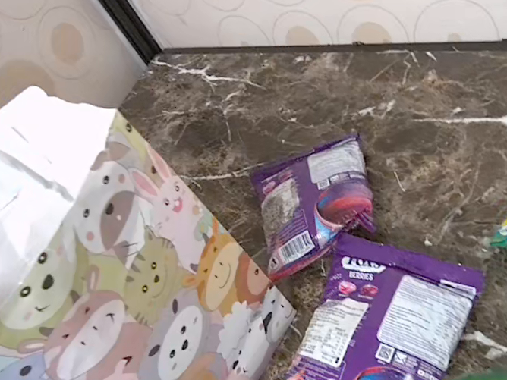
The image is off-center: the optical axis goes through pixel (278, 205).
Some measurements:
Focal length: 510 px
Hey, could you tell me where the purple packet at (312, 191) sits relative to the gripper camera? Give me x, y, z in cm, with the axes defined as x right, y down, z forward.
(2.8, -1.7, 50.7)

